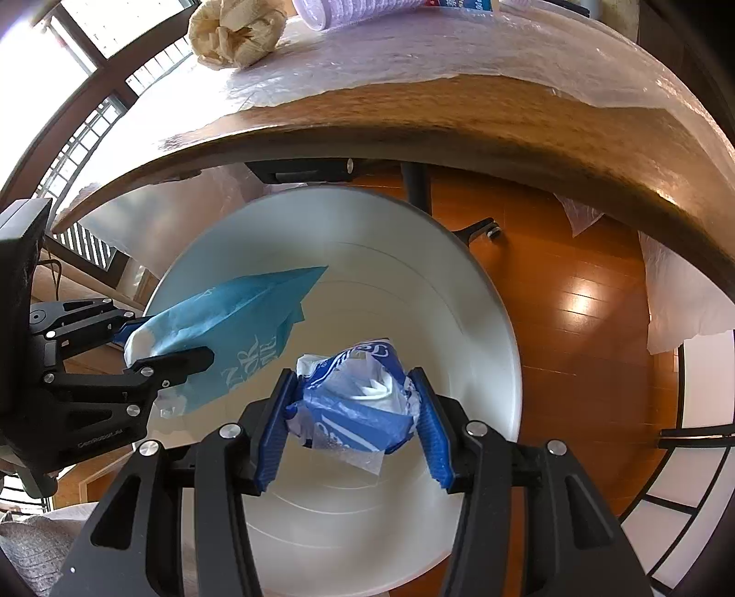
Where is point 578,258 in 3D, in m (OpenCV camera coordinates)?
(0.815, -0.186, 0.785)

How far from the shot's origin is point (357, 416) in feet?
0.294

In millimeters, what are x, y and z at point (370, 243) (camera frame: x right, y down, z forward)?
(10, -46, 197)

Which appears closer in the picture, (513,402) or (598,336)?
(513,402)

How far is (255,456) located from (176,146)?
116 millimetres

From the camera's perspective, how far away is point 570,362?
70.5 cm

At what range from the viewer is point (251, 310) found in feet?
0.541

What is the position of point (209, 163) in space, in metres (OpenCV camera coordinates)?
(-0.055, -0.055, 0.086)

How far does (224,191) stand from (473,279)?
1.832 feet

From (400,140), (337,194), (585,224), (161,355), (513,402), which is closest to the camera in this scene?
(400,140)

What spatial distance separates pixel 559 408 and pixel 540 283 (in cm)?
42.0

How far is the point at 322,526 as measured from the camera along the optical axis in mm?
178

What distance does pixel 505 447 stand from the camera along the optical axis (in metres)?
0.065

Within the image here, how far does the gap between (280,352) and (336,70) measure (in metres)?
0.176

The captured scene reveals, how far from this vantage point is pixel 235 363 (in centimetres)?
17.2

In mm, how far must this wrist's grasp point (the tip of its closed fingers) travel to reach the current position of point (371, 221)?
105

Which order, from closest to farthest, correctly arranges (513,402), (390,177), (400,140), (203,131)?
(400,140)
(203,131)
(513,402)
(390,177)

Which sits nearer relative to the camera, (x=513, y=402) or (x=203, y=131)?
(x=203, y=131)

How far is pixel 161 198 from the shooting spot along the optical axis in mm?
381

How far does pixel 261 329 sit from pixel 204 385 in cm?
5.4

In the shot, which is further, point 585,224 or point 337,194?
point 585,224

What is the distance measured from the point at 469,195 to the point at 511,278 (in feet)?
1.220

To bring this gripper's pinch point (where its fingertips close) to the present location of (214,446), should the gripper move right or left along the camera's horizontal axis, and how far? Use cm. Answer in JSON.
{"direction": "left", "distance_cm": 4.1}

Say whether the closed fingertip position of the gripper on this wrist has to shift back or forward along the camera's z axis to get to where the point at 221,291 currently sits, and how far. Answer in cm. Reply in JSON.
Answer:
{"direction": "forward", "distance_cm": 3.2}

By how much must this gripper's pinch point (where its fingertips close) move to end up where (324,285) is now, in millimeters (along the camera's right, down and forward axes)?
(-30, -57, 123)

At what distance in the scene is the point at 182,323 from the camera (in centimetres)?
14.5

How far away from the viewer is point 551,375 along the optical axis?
71.7cm
